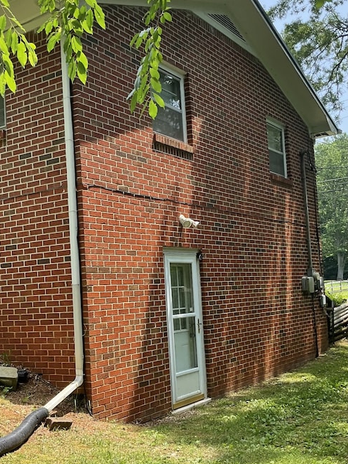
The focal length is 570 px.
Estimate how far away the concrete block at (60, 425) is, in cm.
590.2
